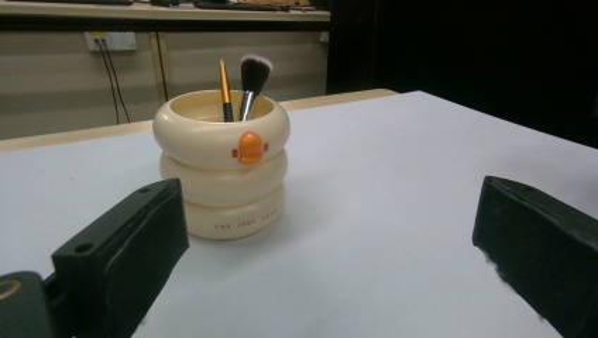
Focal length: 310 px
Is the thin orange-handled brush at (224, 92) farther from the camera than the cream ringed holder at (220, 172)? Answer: Yes
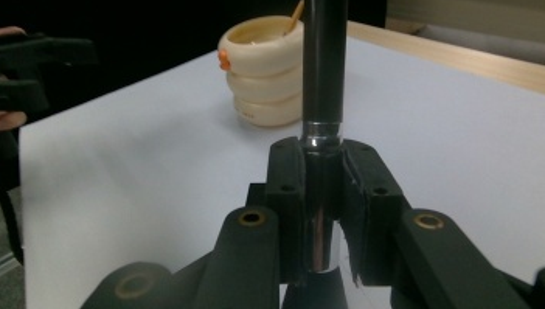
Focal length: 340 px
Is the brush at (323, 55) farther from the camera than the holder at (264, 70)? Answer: No
